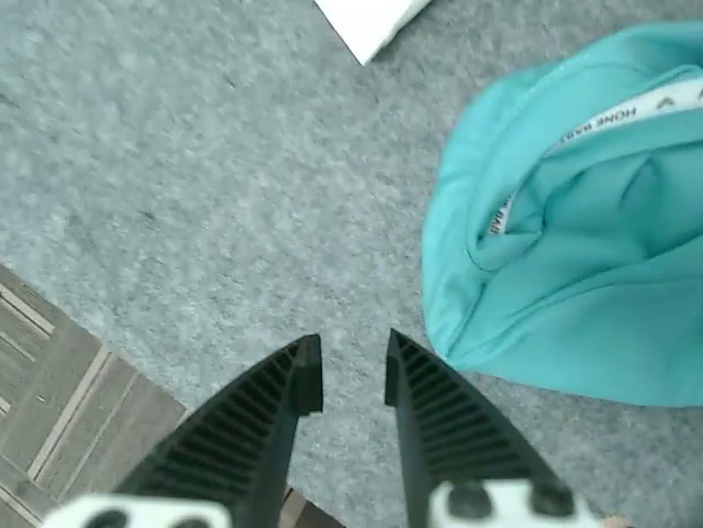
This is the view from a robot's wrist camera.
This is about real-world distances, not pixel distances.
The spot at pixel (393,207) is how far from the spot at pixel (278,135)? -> 66 millimetres
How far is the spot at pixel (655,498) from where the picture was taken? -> 223 millimetres
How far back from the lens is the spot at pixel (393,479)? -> 249 millimetres
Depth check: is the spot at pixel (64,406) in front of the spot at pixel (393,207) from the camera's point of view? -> no
